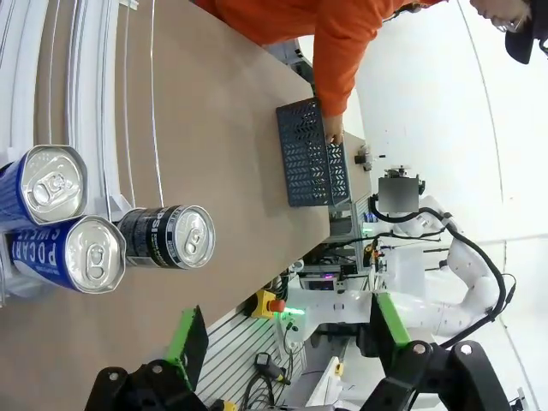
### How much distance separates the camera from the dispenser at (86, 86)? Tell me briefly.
Seen from the camera, the dispenser at (86, 86) lies at a depth of 0.29 m.

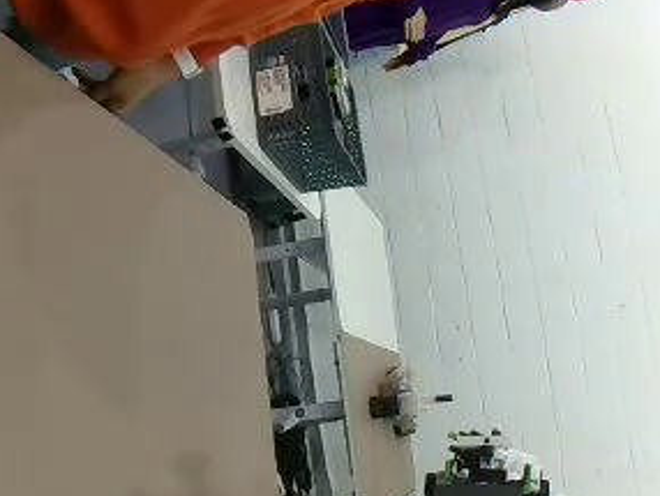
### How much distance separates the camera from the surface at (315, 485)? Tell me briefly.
Seen from the camera, the surface at (315, 485) lies at a depth of 2.91 m.

